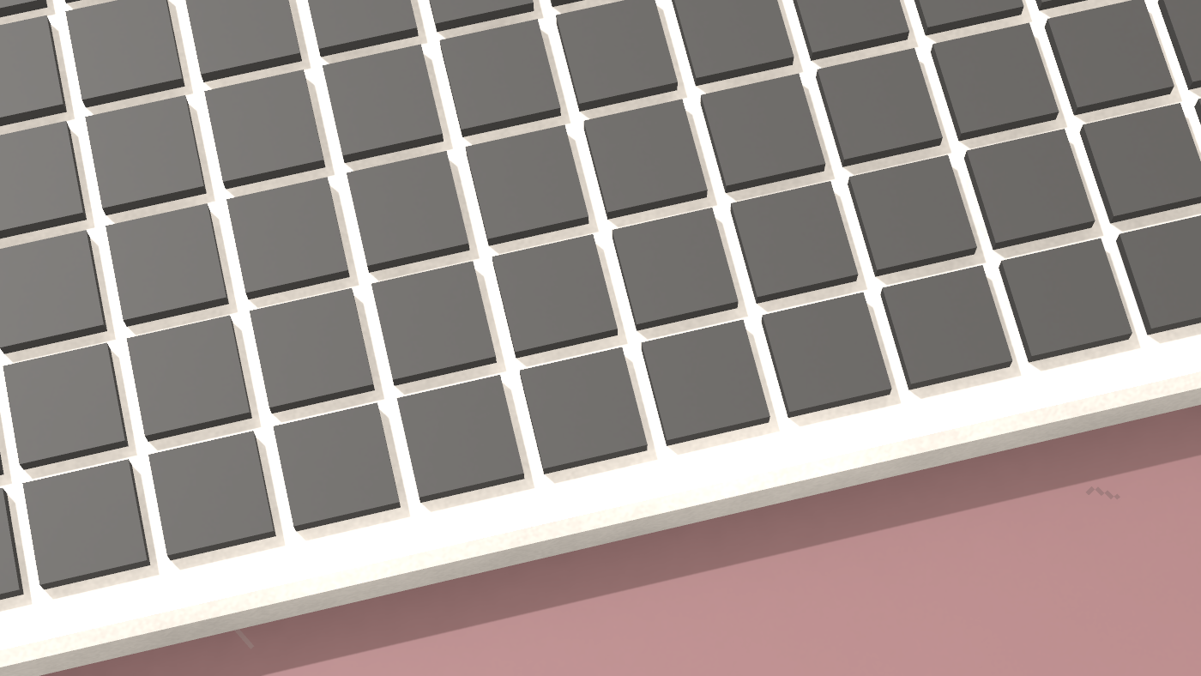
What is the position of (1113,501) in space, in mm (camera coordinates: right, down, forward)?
(80, 25, 386)

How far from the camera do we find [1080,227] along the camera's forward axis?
38.5cm

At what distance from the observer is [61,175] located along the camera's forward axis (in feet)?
1.268

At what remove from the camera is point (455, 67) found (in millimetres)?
393

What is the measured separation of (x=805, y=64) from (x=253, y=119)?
3.46 inches

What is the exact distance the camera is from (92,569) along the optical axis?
1.198 feet

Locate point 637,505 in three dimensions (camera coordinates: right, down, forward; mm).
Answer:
(6, 25, 372)

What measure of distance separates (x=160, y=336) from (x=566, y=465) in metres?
0.065

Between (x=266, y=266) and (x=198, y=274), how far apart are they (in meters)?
0.010

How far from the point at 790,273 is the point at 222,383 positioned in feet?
0.289

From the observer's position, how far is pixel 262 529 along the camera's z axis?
14.46 inches

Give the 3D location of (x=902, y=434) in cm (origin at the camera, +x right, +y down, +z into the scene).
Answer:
(4.6, 1.5, 37.5)

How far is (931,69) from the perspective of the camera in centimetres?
39.6

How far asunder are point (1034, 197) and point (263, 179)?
12.0cm

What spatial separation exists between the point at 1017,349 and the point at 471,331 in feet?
0.274

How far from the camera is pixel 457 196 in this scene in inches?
15.29

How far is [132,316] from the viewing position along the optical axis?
0.379 metres

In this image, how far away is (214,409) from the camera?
374mm
